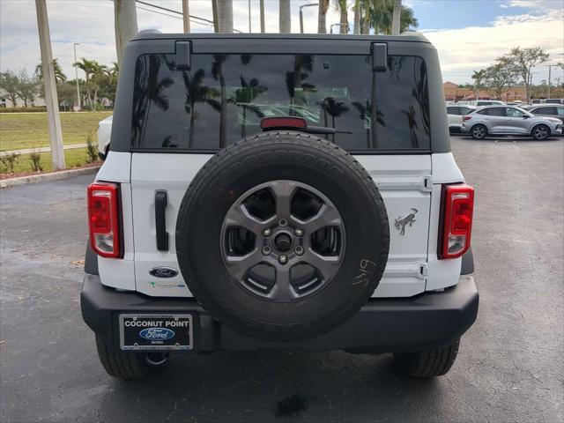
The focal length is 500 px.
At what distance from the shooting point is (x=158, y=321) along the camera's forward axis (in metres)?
2.47

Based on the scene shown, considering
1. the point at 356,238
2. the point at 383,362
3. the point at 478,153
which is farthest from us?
the point at 478,153

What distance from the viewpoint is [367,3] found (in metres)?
33.4

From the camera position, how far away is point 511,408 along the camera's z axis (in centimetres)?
289

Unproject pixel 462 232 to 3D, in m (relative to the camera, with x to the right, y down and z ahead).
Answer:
(0.91, 0.10, 2.54)

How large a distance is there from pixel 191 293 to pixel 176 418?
0.95m

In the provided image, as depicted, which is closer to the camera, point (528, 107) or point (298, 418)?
point (298, 418)

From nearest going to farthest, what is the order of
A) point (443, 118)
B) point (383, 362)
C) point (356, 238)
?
point (356, 238), point (443, 118), point (383, 362)

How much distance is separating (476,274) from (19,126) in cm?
3404

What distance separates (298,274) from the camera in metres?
2.32

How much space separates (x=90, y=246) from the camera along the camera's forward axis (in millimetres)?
2705

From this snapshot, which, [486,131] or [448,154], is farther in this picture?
[486,131]

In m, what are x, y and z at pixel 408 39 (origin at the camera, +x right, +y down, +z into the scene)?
(0.64, -0.88, 2.55)

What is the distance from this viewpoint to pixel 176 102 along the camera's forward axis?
2.54 m

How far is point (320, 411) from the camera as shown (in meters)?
2.86

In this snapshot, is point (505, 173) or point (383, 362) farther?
point (505, 173)

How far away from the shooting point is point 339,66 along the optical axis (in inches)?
101

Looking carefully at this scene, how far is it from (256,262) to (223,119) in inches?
30.8

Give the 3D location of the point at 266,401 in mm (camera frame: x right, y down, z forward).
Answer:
(-91, 1118, 2953)

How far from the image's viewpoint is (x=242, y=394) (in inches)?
119

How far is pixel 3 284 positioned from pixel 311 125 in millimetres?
3888

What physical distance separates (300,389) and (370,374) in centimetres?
49

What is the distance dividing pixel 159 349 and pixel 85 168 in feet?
36.4
